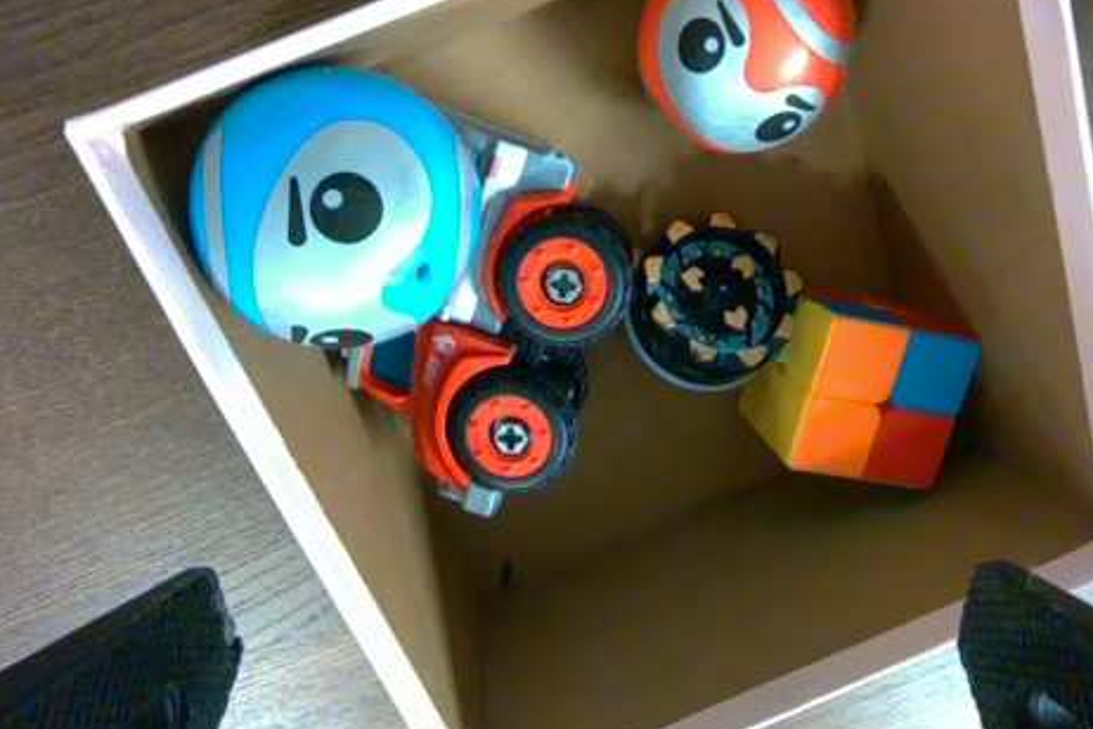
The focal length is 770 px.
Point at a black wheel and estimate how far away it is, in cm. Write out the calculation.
Location: (715, 301)
Edges: (691, 389), (733, 224)
Size in the image = sqrt((733 - 691)^2 + (389 - 224)^2) = 170 px
Actual size: about 5.3 cm
Distance from the camera = focal length * actual size / size in the image = 770 * 5.3 / 170 = 24.0 cm
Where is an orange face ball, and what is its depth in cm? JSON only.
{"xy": [746, 36], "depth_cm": 19.0}
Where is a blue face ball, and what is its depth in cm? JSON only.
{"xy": [332, 202], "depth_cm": 14.3}
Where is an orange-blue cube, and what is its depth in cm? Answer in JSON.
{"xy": [864, 391], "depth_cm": 23.0}
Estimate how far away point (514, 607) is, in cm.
27.5
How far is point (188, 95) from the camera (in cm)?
13.8
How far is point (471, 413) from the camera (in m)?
0.201
